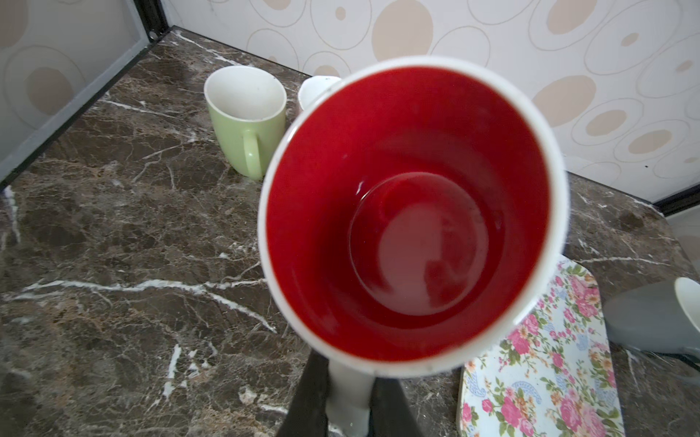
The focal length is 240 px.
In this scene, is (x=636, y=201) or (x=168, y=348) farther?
(x=636, y=201)

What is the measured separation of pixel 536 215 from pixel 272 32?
0.536 meters

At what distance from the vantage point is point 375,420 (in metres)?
0.062

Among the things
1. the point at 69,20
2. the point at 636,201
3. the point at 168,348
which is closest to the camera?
the point at 168,348

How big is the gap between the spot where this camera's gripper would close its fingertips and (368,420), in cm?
2.1

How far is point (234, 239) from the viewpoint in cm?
29.3

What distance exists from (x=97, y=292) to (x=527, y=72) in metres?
0.685

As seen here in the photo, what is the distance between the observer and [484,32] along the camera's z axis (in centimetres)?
40.8

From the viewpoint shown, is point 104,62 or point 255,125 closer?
point 255,125

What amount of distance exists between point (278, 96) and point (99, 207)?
9.03 inches

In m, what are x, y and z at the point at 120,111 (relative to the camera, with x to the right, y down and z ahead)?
(-0.307, -0.136, 0.331)

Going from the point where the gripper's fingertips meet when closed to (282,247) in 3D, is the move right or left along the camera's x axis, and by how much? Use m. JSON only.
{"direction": "left", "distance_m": 0.019}

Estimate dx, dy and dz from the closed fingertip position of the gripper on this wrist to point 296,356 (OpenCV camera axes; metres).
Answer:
(-0.052, 0.083, 0.160)

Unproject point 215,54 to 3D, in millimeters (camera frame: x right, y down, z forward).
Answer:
(-230, -269, 427)

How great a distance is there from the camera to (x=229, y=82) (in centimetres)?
27.6

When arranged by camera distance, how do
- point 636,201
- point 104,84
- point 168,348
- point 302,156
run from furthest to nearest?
point 636,201 > point 104,84 > point 168,348 > point 302,156

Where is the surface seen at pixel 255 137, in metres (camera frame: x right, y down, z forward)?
(-0.094, -0.079, 0.252)

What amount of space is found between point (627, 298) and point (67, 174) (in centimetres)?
73.1

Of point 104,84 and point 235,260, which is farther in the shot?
point 104,84

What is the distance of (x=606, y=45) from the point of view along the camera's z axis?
39.6 cm

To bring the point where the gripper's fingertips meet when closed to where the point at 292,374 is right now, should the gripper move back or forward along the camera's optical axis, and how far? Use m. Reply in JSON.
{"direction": "forward", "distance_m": 0.152}

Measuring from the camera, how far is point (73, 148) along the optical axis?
0.959 ft

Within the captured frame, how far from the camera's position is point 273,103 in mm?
293

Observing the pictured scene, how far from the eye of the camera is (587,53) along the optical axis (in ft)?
1.339

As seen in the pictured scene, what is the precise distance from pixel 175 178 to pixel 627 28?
68.8 centimetres

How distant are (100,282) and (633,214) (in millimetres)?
928

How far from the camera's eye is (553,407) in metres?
0.296
